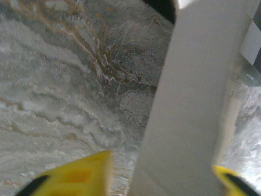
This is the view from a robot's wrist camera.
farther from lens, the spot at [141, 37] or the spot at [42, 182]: spot at [141, 37]
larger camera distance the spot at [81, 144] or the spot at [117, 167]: spot at [117, 167]
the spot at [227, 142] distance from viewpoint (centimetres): 30
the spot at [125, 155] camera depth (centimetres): 19
